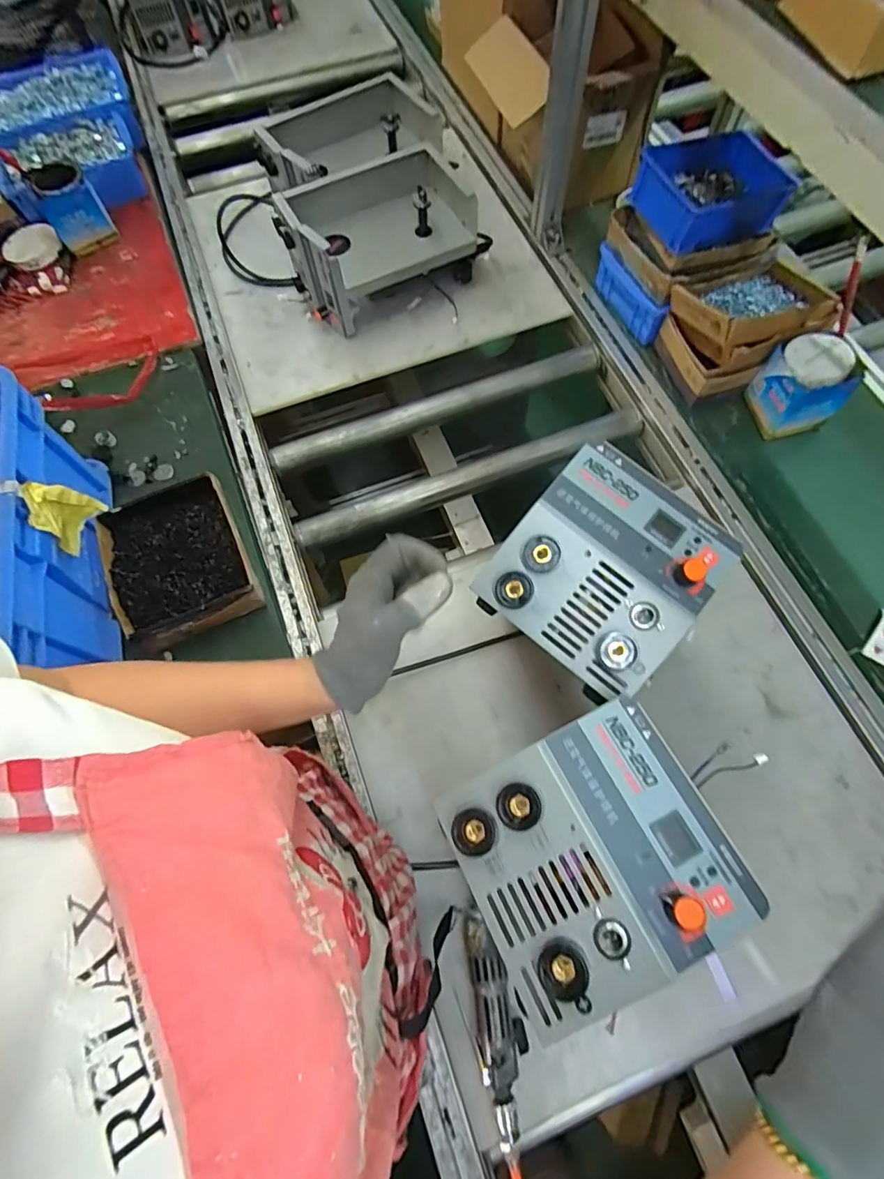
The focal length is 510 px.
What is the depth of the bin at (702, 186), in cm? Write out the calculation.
Opposite edges: (629, 192), (796, 191)
Physical span across the view: about 24.4 cm
Span in pixels = sqrt((796 - 629)^2 + (192 - 191)^2) = 167 px
Distance from the camera = focal length * physical span / span in pixels = 510 * 24.4 / 167 = 74.5 cm
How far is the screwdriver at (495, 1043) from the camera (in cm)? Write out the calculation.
Opposite edges: (476, 908), (517, 1178)
Physical span across the view: about 28.0 cm
Span in pixels = sqrt((517 - 476)^2 + (1178 - 908)^2) = 273 px
Distance from the camera = focal length * physical span / span in pixels = 510 * 28.0 / 273 = 52.3 cm
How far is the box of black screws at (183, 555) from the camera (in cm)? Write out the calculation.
Opposite edges: (146, 494), (199, 633)
Physical span across the view: about 20.6 cm
Span in pixels = sqrt((199 - 146)^2 + (633 - 494)^2) = 149 px
Distance from the camera = focal length * physical span / span in pixels = 510 * 20.6 / 149 = 70.5 cm
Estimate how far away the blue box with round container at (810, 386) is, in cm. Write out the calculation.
Opposite edges: (749, 410), (857, 356)
Physical span across the view: about 17.9 cm
Span in pixels = sqrt((857 - 749)^2 + (410 - 356)^2) = 121 px
Distance from the camera = focal length * physical span / span in pixels = 510 * 17.9 / 121 = 75.4 cm
